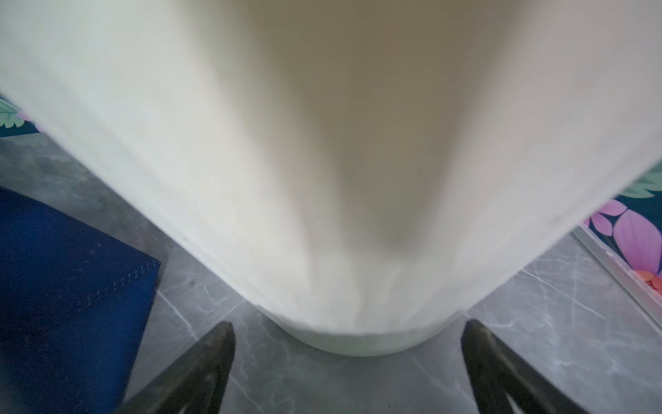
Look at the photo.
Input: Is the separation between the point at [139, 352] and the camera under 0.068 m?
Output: No.
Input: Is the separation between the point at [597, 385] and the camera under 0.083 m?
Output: No.
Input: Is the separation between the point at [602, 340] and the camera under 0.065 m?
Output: No.
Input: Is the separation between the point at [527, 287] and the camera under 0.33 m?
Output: Yes.
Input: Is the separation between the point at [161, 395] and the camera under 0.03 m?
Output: No.
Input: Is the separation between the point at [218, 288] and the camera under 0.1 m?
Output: No.
